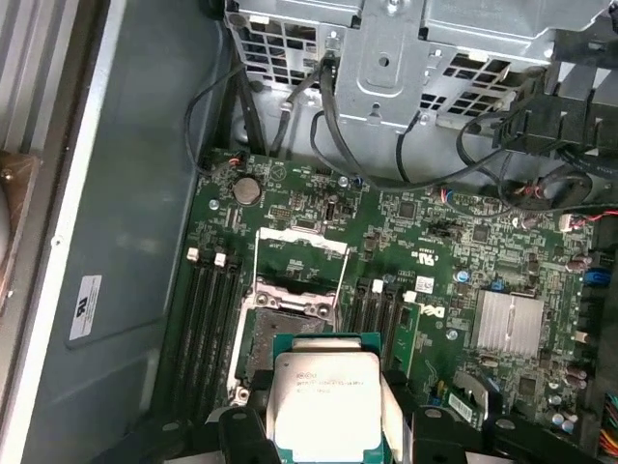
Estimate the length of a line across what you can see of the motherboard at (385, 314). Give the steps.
True size ≈ 30.4 cm
Endpoints: (175, 281), (576, 344)
Size in the image = sqrt((576 - 175)^2 + (344 - 281)^2) = 406 px
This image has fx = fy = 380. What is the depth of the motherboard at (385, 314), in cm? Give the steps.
Depth = focal length * true size / size in the image = 380 * 30.4 / 406 = 28.5 cm
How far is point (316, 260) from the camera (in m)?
0.291
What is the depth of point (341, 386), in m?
0.150
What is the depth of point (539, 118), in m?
0.219
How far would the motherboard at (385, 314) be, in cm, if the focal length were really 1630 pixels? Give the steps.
Depth = focal length * true size / size in the image = 1630 * 30.4 / 406 = 122.0 cm
